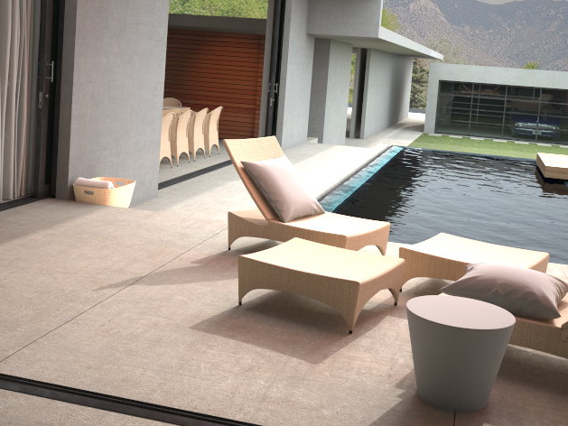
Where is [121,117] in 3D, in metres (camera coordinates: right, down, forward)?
(-1.72, -1.01, 8.36)

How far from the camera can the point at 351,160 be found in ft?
48.8

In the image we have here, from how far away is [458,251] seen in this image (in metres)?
5.41

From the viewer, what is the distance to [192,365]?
12.5 ft

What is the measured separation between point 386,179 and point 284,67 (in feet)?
11.9

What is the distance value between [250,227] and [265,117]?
9650 millimetres

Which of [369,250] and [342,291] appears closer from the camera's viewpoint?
[342,291]

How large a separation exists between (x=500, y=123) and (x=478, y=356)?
28.8m

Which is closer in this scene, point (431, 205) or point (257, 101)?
point (431, 205)

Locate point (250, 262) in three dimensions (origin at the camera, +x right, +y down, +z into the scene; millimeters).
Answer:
(-195, 282, 4682)

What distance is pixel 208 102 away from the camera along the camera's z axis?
20304 millimetres

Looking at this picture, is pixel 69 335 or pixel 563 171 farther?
pixel 563 171

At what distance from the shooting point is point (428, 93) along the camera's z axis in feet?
103

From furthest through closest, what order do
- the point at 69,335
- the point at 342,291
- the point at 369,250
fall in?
the point at 369,250 > the point at 342,291 > the point at 69,335

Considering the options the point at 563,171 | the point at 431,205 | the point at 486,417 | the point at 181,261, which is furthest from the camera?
the point at 563,171

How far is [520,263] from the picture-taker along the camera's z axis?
17.0 ft

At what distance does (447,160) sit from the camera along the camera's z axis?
53.0ft

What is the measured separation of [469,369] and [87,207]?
4.59m

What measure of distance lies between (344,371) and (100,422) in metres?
1.25

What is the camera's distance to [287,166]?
6.20m

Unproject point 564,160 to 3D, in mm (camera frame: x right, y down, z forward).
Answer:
(5352, -1021, 15392)

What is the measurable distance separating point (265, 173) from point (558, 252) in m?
3.89

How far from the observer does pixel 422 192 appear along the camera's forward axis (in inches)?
459
